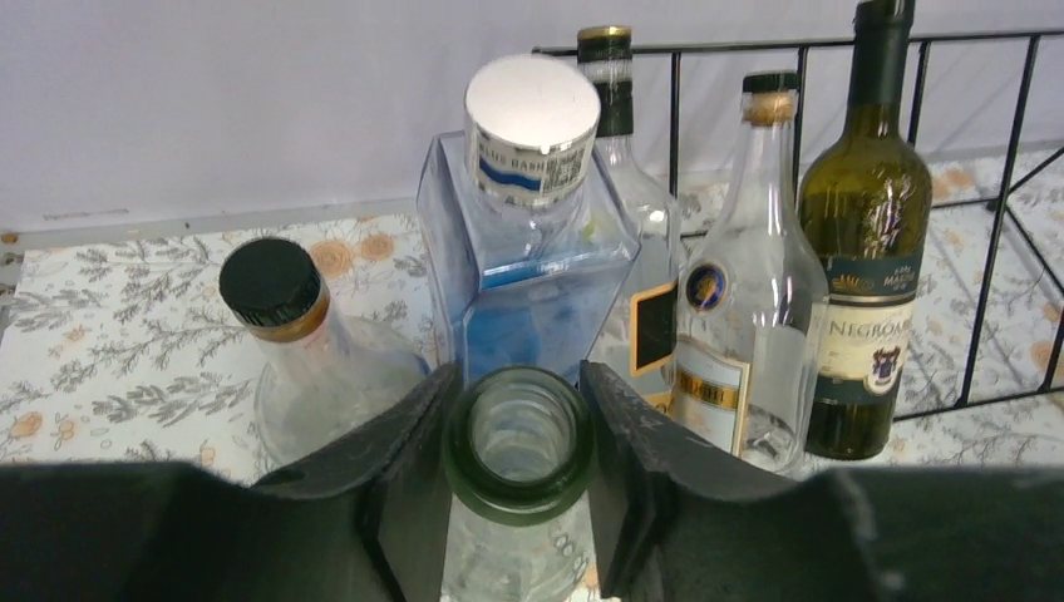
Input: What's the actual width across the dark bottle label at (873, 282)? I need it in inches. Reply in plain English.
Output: Approximately 2.1 inches.
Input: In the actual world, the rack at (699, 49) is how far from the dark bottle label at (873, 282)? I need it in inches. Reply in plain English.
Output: Roughly 6.9 inches.
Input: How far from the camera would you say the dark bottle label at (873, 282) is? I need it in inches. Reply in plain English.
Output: It's roughly 12.8 inches from the lens.
